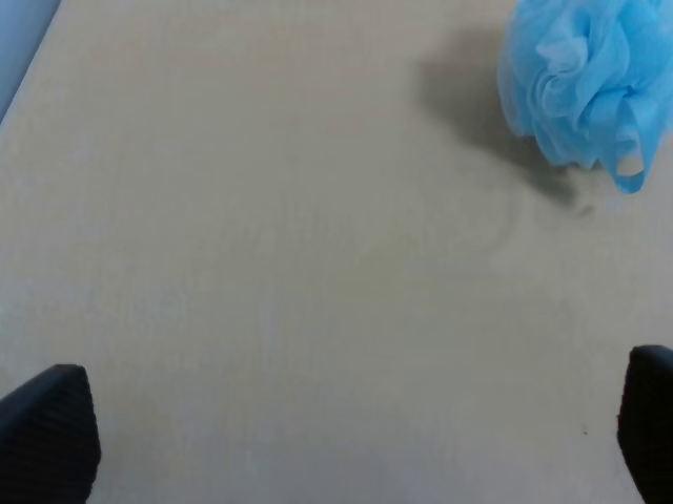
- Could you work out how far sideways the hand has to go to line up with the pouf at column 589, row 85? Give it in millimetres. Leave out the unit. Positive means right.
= 152
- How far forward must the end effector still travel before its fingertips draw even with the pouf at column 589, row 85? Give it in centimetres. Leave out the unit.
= 30.0
